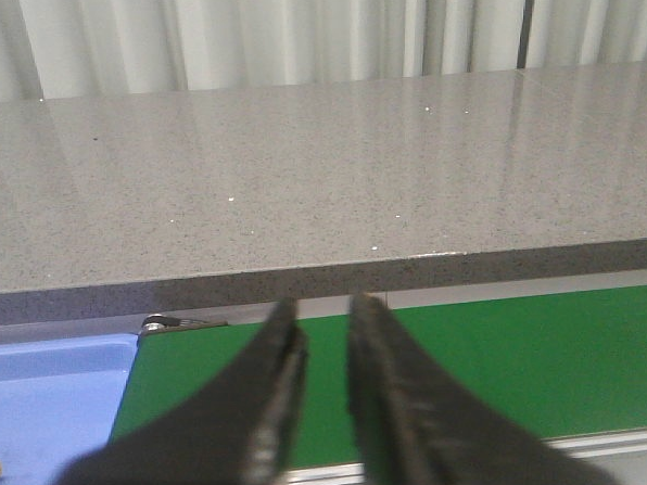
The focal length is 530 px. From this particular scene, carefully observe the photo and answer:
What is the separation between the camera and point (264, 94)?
3.364ft

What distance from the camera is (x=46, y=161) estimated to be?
78.5 cm

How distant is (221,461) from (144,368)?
42.4cm

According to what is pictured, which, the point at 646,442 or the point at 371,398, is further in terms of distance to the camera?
the point at 646,442

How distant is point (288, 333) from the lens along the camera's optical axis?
10.3cm

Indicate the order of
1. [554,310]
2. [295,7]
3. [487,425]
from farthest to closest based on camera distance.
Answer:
1. [295,7]
2. [554,310]
3. [487,425]

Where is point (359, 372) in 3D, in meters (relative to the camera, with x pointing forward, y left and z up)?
(0.103, -0.007, -0.025)

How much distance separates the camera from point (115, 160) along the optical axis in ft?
2.545

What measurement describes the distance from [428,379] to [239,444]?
3.3 cm

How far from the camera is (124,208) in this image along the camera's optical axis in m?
0.642

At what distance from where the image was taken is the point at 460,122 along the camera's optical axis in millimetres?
839

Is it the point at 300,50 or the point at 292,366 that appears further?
the point at 300,50

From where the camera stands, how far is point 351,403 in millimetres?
111

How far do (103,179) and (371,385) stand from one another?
703 mm

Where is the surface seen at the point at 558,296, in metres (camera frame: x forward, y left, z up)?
(0.492, -0.216, -0.050)

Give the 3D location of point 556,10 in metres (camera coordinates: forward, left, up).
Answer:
(1.054, -0.471, 0.470)

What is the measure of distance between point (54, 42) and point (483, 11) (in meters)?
0.833

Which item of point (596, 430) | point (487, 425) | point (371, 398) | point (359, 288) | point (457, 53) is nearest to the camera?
point (487, 425)

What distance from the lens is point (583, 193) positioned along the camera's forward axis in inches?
24.13

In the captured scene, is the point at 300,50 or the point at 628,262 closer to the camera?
the point at 628,262

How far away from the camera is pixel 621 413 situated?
1.263 feet

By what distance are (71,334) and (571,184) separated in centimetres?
57.9

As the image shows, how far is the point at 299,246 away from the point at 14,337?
0.974 ft
